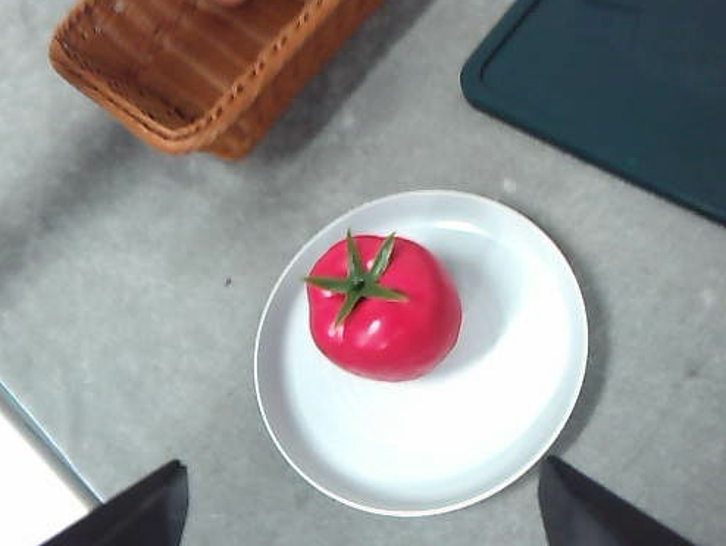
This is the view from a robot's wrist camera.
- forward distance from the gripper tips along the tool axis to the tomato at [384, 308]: 200 millimeters.
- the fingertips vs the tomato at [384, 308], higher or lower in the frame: Lower.
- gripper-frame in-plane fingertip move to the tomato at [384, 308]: Right by 10 millimeters and down by 40 millimeters.
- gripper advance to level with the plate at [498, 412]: 199 millimeters.
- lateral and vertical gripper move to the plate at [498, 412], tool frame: Right by 70 millimeters and down by 97 millimeters.
